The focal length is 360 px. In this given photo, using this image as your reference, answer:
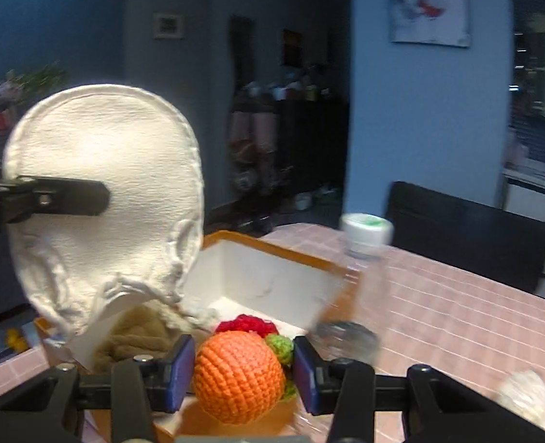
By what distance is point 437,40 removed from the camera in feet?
5.244

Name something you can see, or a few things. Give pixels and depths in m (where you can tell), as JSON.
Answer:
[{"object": "beige cloth", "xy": [134, 338]}, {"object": "jar", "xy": [365, 227], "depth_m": 0.256}, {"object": "orange crocheted ball", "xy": [237, 377], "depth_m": 0.118}, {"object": "pink checked counter", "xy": [466, 319], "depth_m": 0.517}, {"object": "open box", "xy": [273, 270], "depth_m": 0.488}]

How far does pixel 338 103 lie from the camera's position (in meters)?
3.572

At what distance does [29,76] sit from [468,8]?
2245 millimetres

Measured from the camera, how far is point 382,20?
1742 millimetres

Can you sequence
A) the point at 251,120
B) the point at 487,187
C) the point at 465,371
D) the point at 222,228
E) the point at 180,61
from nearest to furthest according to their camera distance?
1. the point at 465,371
2. the point at 487,187
3. the point at 180,61
4. the point at 222,228
5. the point at 251,120

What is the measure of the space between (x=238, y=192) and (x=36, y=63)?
192.0 centimetres

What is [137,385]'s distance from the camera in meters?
0.078

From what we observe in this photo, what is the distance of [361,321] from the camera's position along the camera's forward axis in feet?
0.844

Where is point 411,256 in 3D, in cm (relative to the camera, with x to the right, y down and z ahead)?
(29.8, 6.9, 73.1)

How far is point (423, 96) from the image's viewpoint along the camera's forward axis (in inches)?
69.40

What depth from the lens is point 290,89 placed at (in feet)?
9.988

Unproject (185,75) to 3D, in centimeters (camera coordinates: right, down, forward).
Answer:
(-60.3, -105.6, 239.5)

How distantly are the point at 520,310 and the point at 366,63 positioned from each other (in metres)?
1.734

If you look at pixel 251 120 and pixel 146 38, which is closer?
pixel 146 38

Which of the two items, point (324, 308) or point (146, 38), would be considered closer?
point (324, 308)

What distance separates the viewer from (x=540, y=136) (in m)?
1.825

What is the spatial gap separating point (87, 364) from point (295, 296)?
0.293 metres
